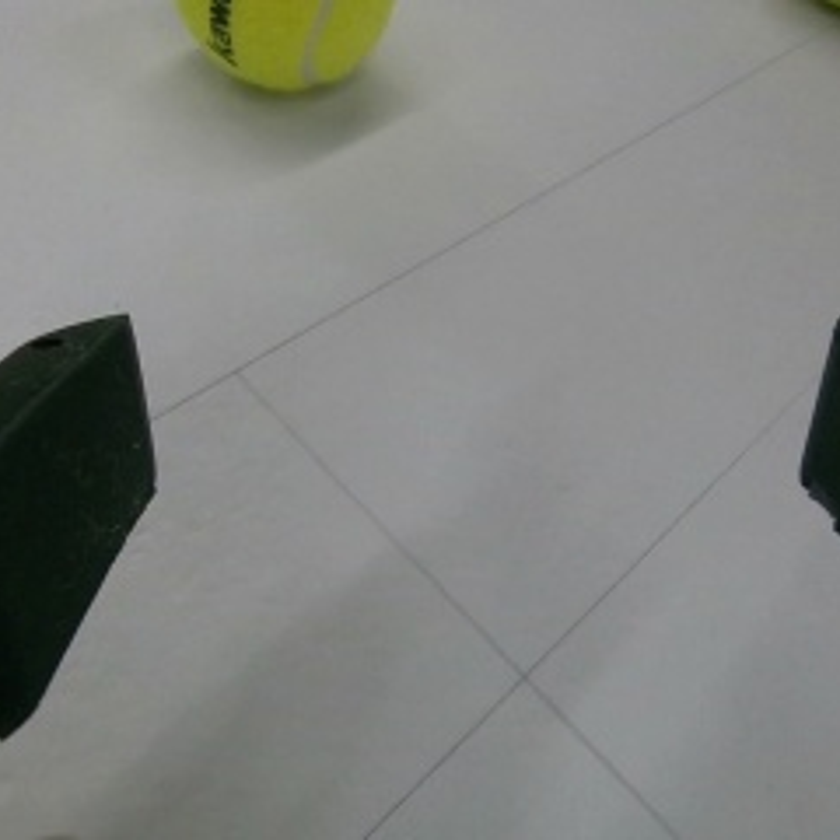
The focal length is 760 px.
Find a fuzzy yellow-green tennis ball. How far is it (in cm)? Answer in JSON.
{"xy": [288, 43], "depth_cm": 20.7}
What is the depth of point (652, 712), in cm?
14.3
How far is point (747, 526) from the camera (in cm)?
16.9
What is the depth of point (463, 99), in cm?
24.7
